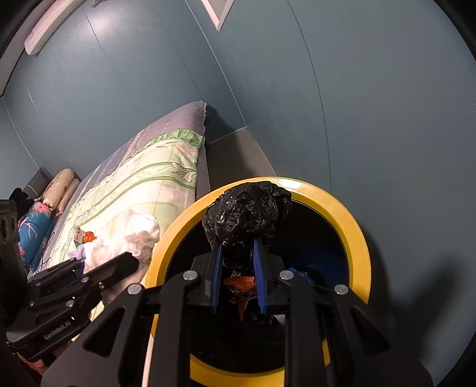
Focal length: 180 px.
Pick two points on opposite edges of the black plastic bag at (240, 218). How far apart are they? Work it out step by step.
Real size ≈ 4.7 cm
Edge pixels: (214, 203), (272, 237)
Apparent size = √((272 - 214)² + (237 - 203)²) = 67 px
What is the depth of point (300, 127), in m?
0.350
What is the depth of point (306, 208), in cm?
22.4
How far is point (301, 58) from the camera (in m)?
0.193
